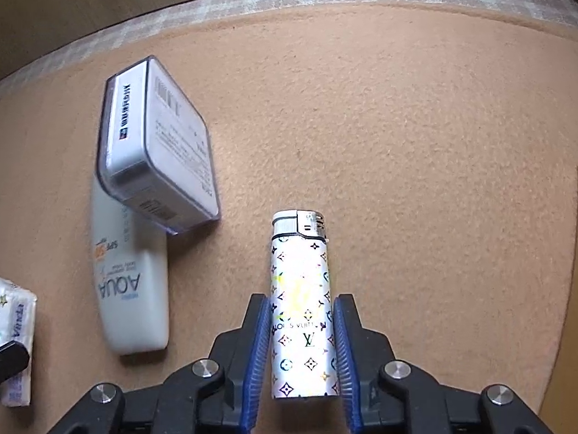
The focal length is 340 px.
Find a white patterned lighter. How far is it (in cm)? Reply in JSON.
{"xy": [302, 276], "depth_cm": 11.8}
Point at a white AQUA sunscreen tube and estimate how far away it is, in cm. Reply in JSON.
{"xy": [132, 287], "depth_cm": 15.0}
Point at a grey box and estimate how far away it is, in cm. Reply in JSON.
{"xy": [167, 149], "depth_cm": 13.6}
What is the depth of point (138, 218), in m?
0.162
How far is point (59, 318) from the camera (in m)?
0.183
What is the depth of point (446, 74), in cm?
17.9
